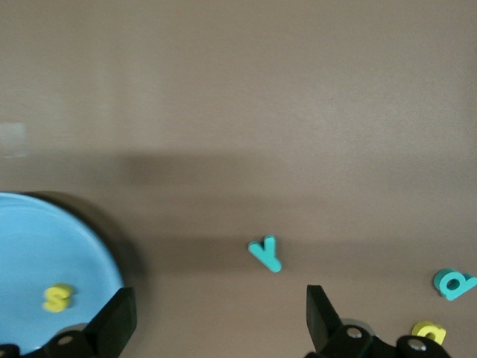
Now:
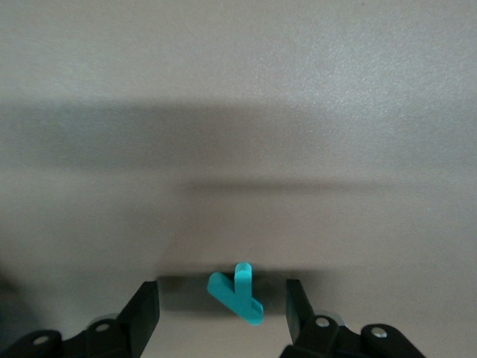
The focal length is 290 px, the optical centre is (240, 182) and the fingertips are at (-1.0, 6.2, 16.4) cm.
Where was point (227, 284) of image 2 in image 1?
[259, 247]
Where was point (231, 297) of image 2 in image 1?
[261, 254]
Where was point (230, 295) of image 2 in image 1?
[261, 252]
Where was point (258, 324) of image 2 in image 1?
[278, 271]
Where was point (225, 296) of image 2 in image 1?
[258, 253]
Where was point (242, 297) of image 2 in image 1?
[269, 255]
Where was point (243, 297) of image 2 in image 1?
[269, 255]
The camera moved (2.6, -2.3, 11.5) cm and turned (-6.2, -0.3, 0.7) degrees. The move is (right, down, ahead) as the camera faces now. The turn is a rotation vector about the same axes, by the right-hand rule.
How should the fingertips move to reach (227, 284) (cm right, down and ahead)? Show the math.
Same point in image 1: (259, 247)
Lens distortion: small
Without the rotation = (259, 247) rotated by (6.2, 0.3, -0.7) degrees = (261, 214)
Disparity in y = 214 - 284 = -70 px
Pixels from centre = 214 - 182 = 32 px
Depth = (focal length · move down - pixels from centre · move ahead) / disparity = (290 · (-2.3) - 32 · 11.5) / (-70) = (-667 - 368) / (-70) = -1035 / (-70) = 14.8 cm
Right of the camera = (x - centre x) · depth / focal length = (227 - 240) · 14.8 / 290 = -0.7 cm
Down from the camera = (y - centre y) · depth / focal length = (284 - 182) · 14.8 / 290 = 5.2 cm
Offset = (right, down, depth) - fingertips = (-0.7, 5.2, 14.8) - (-1.0, 6.2, 16.4) = (0.3, -1.0, -1.6) cm
Is that point where the fingertips would close? maybe
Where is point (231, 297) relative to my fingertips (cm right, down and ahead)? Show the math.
Same point in image 1: (261, 254)
Lens distortion: small
Without the rotation = (261, 254) rotated by (6.2, 0.3, -0.7) degrees = (263, 221)
Disparity in y = 221 - 297 = -76 px
Pixels from centre = 221 - 182 = 39 px
Depth = (focal length · move down - pixels from centre · move ahead) / disparity = (290 · (-2.3) - 39 · 11.5) / (-76) = (-667 - 448.5) / (-76) = -1115.5 / (-76) = 14.7 cm
Right of the camera = (x - centre x) · depth / focal length = (231 - 240) · 14.7 / 290 = -0.5 cm
Down from the camera = (y - centre y) · depth / focal length = (297 - 182) · 14.7 / 290 = 5.8 cm
Offset = (right, down, depth) - fingertips = (-0.5, 5.8, 14.7) - (-1.0, 6.2, 16.4) = (0.5, -0.4, -1.7) cm
Is that point where the fingertips would close? yes
